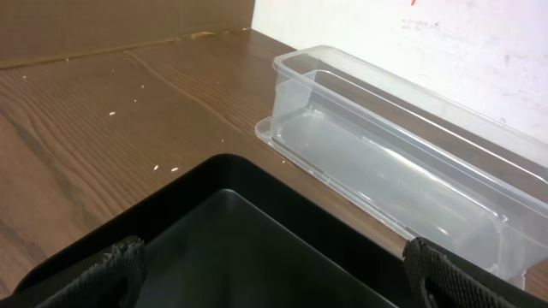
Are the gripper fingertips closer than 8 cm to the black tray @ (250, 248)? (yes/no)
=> No
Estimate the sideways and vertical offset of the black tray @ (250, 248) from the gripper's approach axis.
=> Left: 2.1 cm, down: 10.6 cm
